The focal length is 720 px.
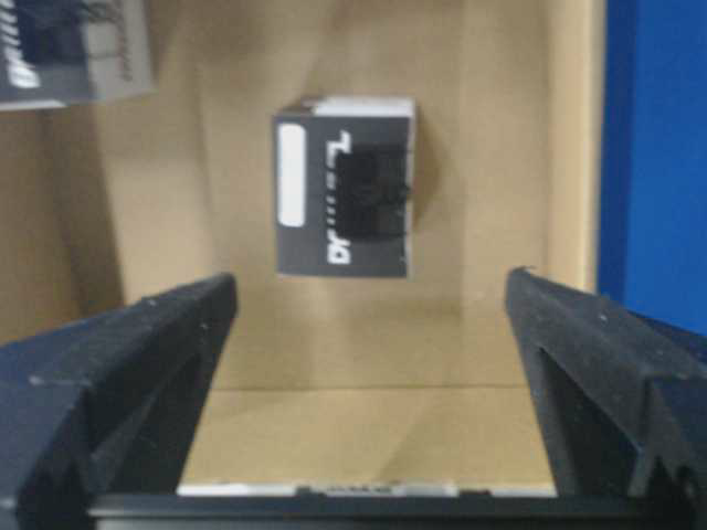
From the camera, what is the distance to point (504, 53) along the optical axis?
0.28 m

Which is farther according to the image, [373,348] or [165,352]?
[373,348]

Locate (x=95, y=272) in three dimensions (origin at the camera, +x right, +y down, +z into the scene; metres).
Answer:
(-0.114, -0.001, 0.322)

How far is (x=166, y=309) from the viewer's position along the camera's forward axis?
4.96 inches

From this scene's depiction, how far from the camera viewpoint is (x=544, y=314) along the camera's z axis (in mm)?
134

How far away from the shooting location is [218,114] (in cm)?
29.5

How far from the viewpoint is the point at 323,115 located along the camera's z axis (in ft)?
0.78

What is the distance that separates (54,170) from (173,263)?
2.52 inches

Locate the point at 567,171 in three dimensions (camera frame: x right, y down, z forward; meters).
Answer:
(0.077, -0.036, 0.254)

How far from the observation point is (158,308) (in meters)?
0.13

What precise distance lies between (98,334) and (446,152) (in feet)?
0.67

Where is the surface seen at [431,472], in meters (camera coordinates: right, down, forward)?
(0.031, 0.073, 0.267)

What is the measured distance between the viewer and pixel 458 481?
0.26 metres

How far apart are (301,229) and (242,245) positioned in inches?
2.72

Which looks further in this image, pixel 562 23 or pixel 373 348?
pixel 373 348

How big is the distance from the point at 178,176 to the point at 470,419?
16.0 centimetres

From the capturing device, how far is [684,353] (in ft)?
0.33

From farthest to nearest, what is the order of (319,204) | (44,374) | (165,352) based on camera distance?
1. (319,204)
2. (165,352)
3. (44,374)

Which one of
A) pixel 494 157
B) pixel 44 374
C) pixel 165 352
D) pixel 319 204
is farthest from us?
pixel 494 157

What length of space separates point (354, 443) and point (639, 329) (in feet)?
0.63

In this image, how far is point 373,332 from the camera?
318 millimetres

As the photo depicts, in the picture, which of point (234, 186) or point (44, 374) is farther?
point (234, 186)

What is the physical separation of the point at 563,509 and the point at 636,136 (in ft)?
0.78
